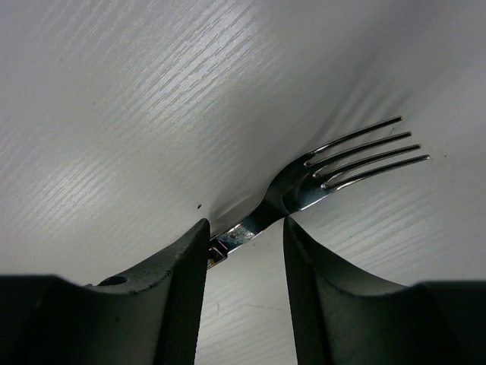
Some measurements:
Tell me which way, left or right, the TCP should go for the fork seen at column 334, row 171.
Right, judging by the image.
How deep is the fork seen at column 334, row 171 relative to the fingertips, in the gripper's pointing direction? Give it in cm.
Something like 0.8 cm.
